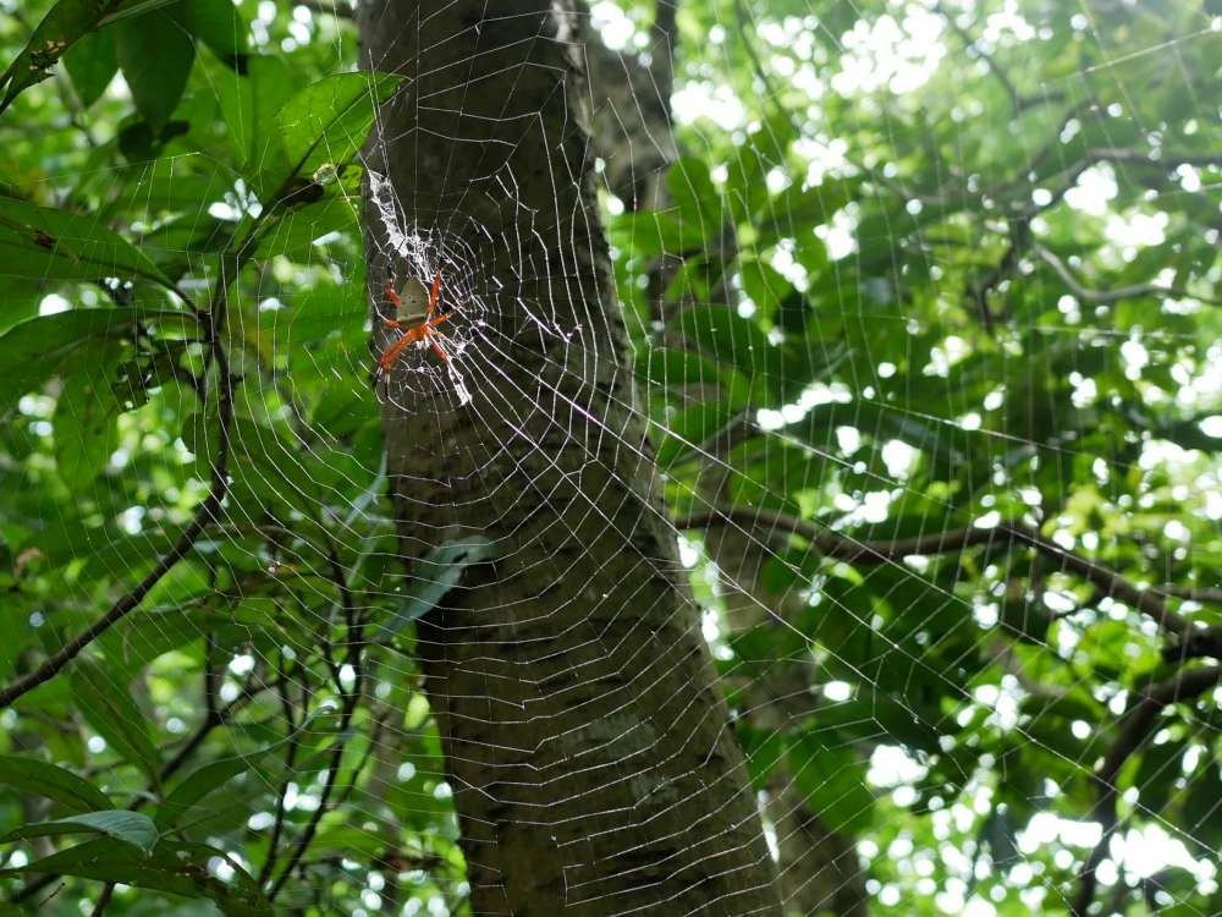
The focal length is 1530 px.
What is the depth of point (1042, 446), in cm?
145.1
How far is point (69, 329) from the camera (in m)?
1.011
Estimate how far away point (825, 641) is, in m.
1.226
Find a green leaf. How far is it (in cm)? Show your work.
Location: (87, 413)
Endpoints: (76, 489), (98, 339)
Apparent size = √((98 − 76)² + (489 − 339)²) = 152 px
Physical size ≈ 11.0 cm
Depth = focal length × physical size ÷ apparent size = 1530 × 11.0 ÷ 152 = 110.7 cm
